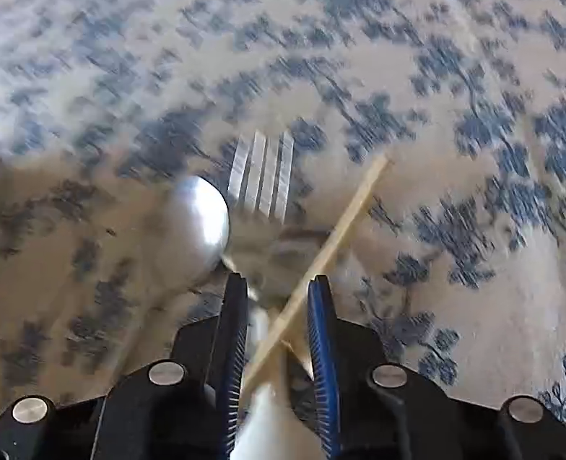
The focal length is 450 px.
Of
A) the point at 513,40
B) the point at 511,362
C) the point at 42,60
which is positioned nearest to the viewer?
the point at 511,362

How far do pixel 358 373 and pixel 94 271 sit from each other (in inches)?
6.05

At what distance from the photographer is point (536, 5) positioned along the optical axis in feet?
0.927

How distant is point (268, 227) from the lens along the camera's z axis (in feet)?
0.639

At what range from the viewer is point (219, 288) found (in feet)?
0.599

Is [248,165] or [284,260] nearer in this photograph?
[284,260]

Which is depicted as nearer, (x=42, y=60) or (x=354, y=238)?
(x=354, y=238)

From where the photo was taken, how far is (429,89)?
236 millimetres

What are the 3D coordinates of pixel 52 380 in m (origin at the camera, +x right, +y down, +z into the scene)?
(-0.098, 0.067, 0.165)

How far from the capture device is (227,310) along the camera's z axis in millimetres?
102

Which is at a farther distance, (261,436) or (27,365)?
(27,365)

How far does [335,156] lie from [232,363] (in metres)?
0.149

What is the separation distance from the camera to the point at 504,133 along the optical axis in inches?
8.18

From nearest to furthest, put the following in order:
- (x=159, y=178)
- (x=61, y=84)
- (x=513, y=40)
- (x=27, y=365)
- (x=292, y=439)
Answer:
(x=292, y=439) → (x=27, y=365) → (x=159, y=178) → (x=513, y=40) → (x=61, y=84)

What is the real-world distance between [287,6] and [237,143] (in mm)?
161

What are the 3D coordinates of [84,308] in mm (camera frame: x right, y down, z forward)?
(-89, 37, 185)

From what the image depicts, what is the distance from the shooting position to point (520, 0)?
290 millimetres

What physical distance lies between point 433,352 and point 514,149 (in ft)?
0.377

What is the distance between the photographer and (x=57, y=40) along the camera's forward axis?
1.208ft

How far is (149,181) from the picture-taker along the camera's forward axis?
226 millimetres

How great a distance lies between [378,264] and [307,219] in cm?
3.9

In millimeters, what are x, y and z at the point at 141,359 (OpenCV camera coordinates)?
(-56, 53, 167)

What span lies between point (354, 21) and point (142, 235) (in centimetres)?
21.2
